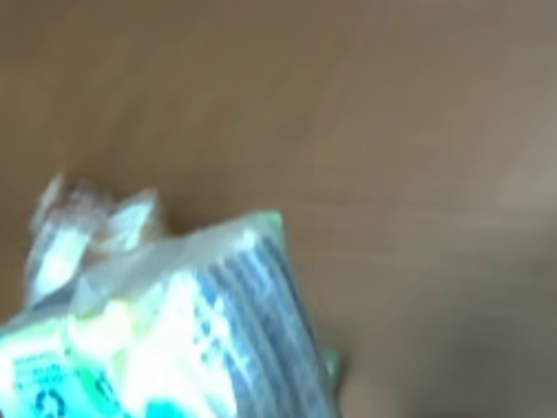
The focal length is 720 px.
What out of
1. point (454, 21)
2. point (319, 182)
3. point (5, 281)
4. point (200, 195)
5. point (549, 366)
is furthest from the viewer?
point (5, 281)

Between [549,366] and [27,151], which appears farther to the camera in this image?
[27,151]

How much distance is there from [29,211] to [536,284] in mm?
326

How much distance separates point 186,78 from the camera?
429mm

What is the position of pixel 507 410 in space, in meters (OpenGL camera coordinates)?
(0.104, -0.092, -0.320)

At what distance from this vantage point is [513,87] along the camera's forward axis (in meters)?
0.336

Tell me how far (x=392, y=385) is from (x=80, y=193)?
234 millimetres

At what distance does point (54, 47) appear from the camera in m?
0.485

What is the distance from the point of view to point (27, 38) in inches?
19.64

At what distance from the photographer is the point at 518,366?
32.0 centimetres

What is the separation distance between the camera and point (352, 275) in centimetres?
36.4

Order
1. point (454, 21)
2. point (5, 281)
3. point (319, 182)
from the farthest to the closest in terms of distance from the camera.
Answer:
point (5, 281)
point (319, 182)
point (454, 21)

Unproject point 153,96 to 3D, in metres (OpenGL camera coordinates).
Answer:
(-0.075, 0.068, -0.439)

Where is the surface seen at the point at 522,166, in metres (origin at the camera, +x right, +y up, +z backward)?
(0.113, 0.019, -0.330)

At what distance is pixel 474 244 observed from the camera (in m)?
0.337

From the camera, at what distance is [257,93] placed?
1.326ft

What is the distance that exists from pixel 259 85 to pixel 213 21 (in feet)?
0.173

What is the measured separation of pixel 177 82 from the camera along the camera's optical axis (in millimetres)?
432

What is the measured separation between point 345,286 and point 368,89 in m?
0.102

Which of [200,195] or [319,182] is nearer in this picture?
[319,182]

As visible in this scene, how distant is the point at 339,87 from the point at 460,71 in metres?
0.064

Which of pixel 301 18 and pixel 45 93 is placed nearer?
pixel 301 18

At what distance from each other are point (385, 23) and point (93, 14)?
0.665 ft
